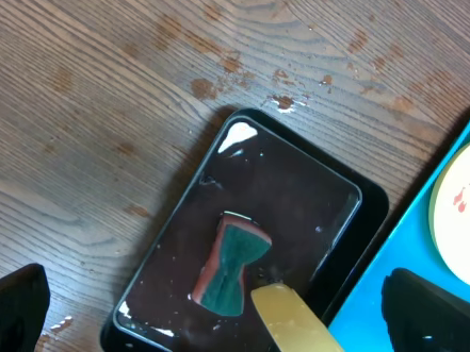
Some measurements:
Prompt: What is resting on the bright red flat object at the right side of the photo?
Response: The flat object at the right is blue rather than red, and a round, pale item rests on it.

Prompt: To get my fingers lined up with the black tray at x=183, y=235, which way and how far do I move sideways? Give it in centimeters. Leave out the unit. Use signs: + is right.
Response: -3.3

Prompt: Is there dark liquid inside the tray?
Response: Yes, there is.

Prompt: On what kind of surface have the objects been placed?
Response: The objects have been placed on a brown surface with a wood-grain pattern.

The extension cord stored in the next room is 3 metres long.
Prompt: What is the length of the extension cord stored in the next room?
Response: 3 metres.

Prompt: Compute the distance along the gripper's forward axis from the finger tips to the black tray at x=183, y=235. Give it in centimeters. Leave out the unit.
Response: 21.2

